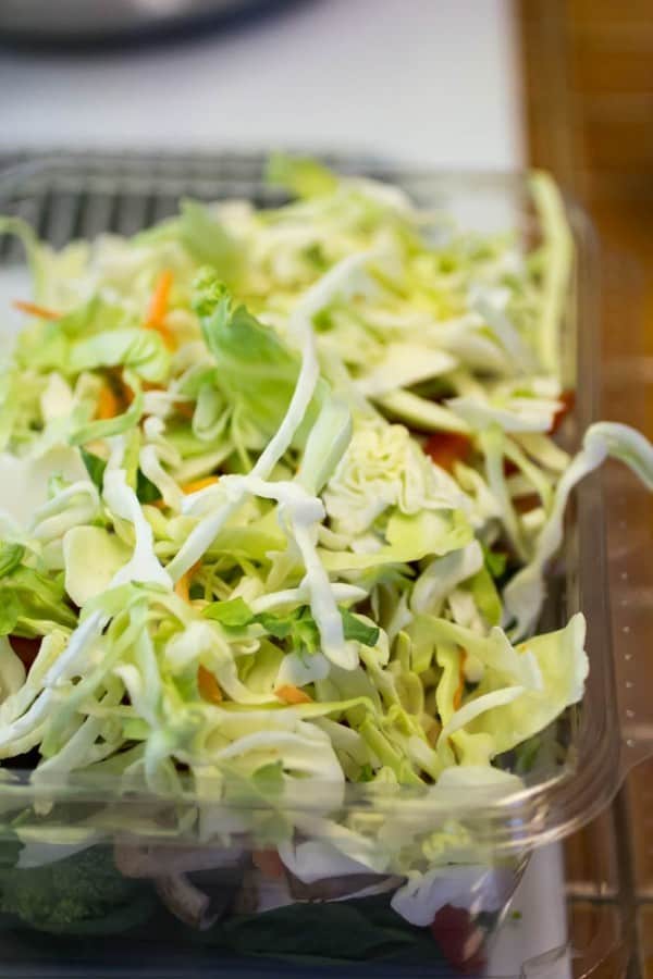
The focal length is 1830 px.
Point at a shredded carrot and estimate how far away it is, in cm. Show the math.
Location: (160, 308)
Edges: (161, 272), (165, 345)
Size in pixels = √((165 − 161)² + (345 − 272)²) = 73 px
True size ≈ 2.2 cm
Distance from the camera = focal length × true size ÷ size in pixels = 1830 × 2.2 ÷ 73 = 55.2 cm
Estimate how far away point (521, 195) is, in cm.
65.9
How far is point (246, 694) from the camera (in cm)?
45.5
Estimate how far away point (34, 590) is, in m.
0.471
